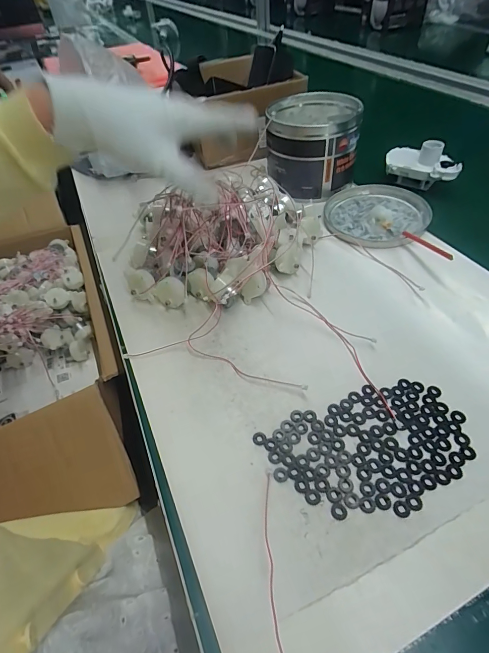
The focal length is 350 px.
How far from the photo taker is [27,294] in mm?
550

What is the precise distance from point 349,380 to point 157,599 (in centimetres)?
23.8

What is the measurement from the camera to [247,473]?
0.257 metres

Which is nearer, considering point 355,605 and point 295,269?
point 355,605

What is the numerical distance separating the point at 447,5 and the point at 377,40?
23.2 centimetres

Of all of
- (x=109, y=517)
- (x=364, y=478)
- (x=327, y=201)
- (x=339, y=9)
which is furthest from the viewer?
(x=339, y=9)

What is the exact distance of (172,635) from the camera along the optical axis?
0.287 meters

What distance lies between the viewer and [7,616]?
18.4 cm

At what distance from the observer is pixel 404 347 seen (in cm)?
32.1

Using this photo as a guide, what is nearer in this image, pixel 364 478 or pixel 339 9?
pixel 364 478

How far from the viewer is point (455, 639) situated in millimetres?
192

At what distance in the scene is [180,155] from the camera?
30.6 centimetres

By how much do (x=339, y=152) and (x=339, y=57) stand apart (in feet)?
2.778

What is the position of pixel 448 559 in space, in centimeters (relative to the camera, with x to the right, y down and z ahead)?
(12.6, 14.3, 21.5)

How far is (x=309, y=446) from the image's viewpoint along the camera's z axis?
0.268 meters

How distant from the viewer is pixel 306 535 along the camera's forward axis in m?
0.228

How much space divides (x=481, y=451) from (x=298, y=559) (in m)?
0.153

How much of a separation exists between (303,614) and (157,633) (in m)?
0.148

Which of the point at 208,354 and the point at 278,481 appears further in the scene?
the point at 208,354

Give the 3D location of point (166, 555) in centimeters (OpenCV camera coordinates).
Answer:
(-7.2, 21.2, 32.4)

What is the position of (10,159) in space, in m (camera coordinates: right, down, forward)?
(-0.174, -0.124, 0.260)

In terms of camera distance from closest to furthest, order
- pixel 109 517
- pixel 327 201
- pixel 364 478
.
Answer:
pixel 364 478 < pixel 109 517 < pixel 327 201

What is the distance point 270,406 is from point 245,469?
5.5cm
